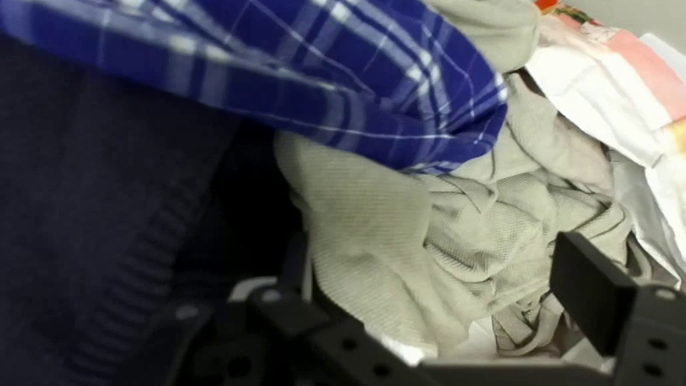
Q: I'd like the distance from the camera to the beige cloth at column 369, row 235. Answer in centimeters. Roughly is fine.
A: 26 cm
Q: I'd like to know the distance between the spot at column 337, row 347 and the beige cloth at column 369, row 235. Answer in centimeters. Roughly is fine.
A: 17 cm
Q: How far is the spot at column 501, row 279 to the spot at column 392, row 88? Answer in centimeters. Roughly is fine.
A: 22 cm
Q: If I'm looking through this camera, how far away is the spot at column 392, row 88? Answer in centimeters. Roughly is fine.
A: 29 cm
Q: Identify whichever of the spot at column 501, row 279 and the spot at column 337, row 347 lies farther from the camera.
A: the spot at column 501, row 279
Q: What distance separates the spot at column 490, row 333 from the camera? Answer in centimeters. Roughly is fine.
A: 46 cm
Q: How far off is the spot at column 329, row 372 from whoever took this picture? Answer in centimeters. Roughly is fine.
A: 9 cm
